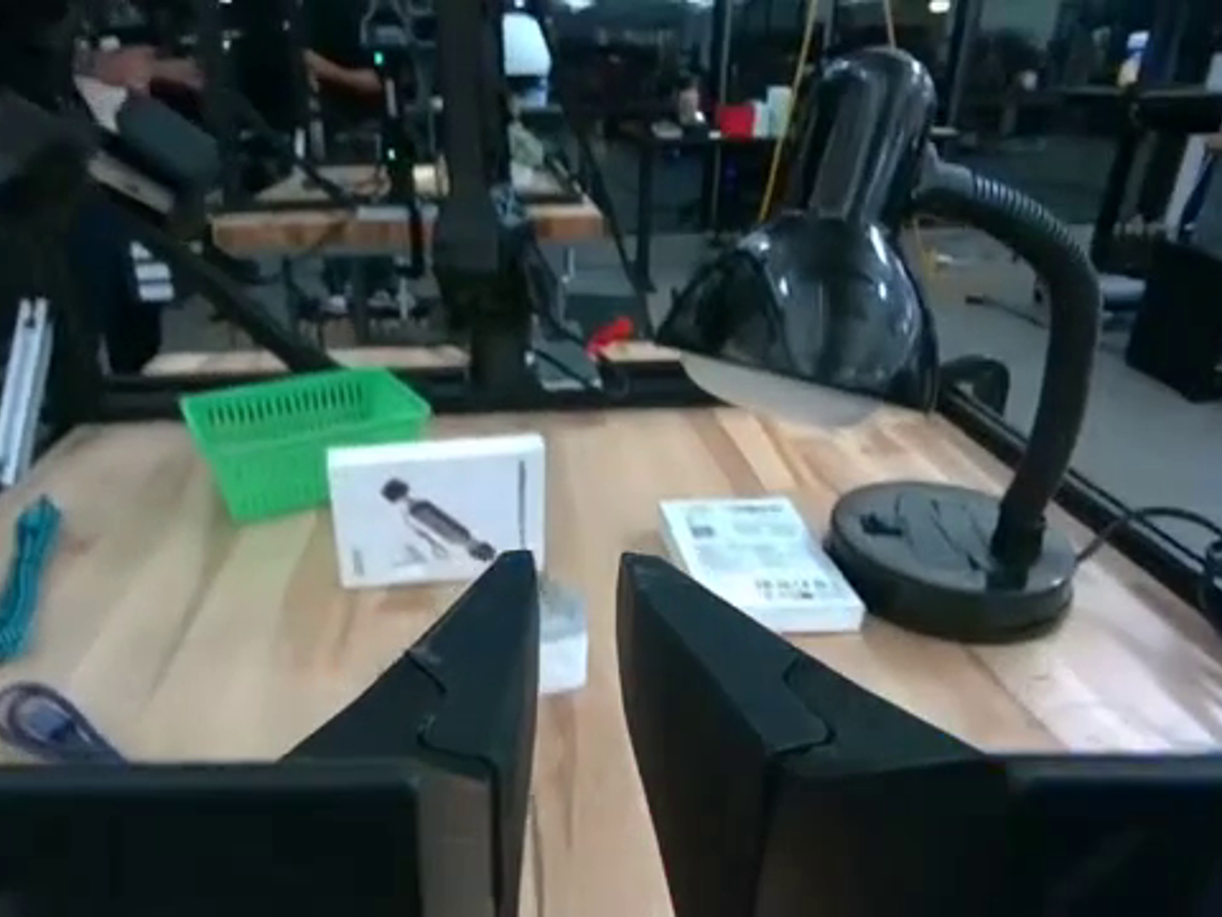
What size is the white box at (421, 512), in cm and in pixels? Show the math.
Actual size ≈ 11.5 cm
Edges: (333, 519), (544, 503)
Apparent size = √((544 − 333)² + (519 − 503)²) = 212 px
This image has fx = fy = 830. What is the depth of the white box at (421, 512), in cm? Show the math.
Distance = focal length × actual size / apparent size = 830 × 11.5 / 212 = 45.0 cm
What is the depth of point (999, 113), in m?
3.94
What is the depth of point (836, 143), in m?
0.36
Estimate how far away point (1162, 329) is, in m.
2.96
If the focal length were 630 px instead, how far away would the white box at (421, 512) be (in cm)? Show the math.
Distance = focal length × actual size / apparent size = 630 × 11.5 / 212 = 34.2 cm
